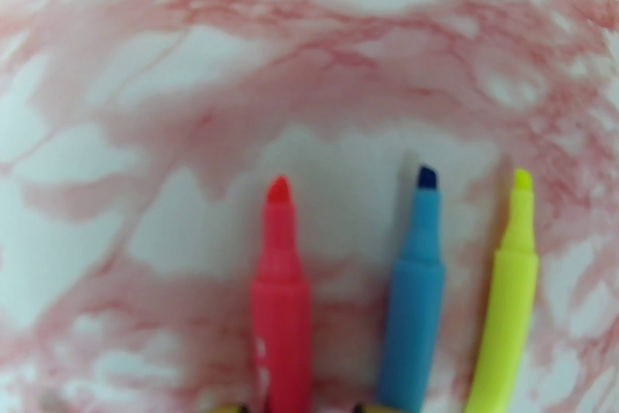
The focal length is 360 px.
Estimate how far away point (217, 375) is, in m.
0.098
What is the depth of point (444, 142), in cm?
9.8
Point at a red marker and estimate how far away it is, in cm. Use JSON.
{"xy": [279, 321], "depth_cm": 8.5}
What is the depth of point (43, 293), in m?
0.090
